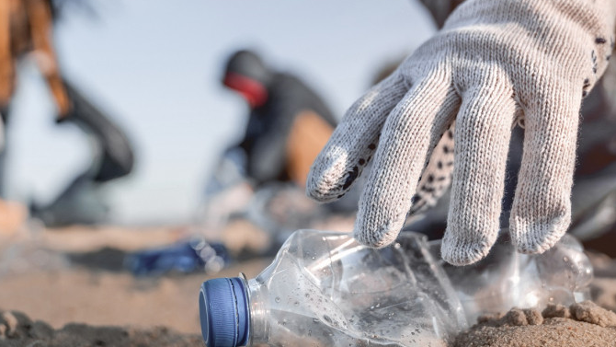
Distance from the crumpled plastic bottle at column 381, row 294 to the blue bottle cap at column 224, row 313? About 10.6cm
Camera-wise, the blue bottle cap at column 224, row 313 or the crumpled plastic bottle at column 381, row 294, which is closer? The blue bottle cap
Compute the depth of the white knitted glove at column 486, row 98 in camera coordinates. About 34.0cm
